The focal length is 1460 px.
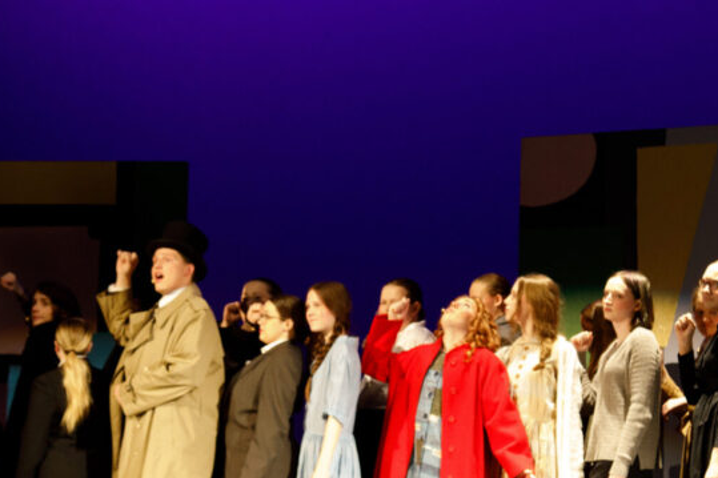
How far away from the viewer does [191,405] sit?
18.9ft

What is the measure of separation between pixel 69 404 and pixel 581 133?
9.51 ft

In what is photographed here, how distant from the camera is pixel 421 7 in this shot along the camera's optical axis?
26.0 feet

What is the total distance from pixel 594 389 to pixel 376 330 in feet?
3.34

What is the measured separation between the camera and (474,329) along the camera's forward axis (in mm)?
5594

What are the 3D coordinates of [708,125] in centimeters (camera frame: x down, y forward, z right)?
(-54, 694, 167)

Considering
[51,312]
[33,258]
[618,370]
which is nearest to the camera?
[618,370]

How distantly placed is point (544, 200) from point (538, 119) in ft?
2.06

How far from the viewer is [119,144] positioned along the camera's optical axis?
8.25 meters

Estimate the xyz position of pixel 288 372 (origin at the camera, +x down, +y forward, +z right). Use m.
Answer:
(0.53, 5.75, -0.28)

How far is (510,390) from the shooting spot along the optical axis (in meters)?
5.63

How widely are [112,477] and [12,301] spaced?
2177 millimetres

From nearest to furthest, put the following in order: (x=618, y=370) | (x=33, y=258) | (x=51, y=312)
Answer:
(x=618, y=370) → (x=51, y=312) → (x=33, y=258)

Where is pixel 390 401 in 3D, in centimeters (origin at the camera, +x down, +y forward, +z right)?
(65, 581, 13)

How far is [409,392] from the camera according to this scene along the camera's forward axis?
18.8ft

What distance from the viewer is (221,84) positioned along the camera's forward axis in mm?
8190

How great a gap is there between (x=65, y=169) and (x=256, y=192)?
3.31ft

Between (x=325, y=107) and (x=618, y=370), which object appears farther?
(x=325, y=107)

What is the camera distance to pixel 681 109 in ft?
23.9

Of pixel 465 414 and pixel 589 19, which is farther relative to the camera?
pixel 589 19

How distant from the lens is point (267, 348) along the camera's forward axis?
5859 mm

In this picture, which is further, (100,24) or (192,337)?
(100,24)

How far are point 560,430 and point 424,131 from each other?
267cm
